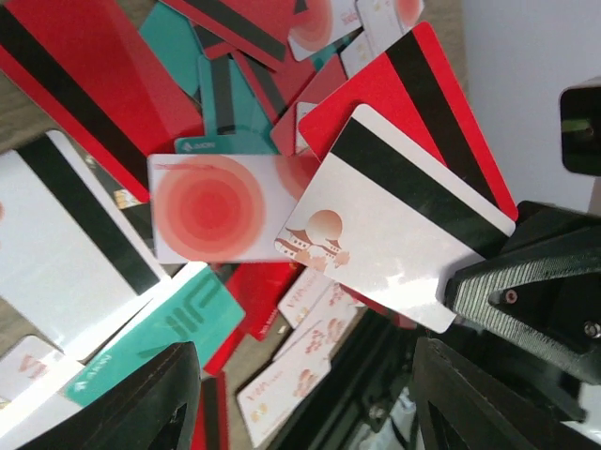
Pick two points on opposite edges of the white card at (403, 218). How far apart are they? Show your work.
Real span ≈ 5.4 cm
Edges: (358, 292), (439, 162)
Apparent span = √((439 − 358)² + (292 − 162)²) = 153 px
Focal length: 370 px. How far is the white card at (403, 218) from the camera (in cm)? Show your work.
Depth = focal length × real span / apparent span = 370 × 5.4 / 153 = 13.1 cm
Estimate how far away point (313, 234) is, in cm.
12.4
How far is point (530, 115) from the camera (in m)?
0.489
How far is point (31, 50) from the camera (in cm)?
13.5
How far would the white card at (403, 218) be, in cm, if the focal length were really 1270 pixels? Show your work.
Depth = focal length × real span / apparent span = 1270 × 5.4 / 153 = 44.8 cm
